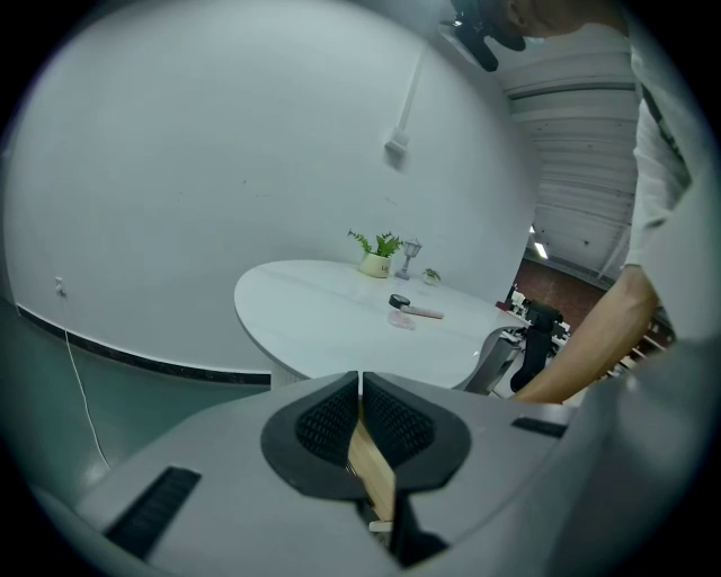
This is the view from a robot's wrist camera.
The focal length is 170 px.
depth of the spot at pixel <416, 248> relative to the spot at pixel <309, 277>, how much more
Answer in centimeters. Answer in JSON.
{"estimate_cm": 32.8}
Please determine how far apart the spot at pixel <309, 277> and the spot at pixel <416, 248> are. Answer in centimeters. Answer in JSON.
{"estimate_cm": 52.1}
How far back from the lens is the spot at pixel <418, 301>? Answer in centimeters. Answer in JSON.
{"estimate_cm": 49.0}
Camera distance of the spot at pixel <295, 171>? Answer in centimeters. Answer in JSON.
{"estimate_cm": 53.4}
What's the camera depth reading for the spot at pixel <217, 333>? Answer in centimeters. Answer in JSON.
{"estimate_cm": 62.7}
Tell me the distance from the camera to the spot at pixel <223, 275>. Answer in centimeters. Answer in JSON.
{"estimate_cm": 56.2}
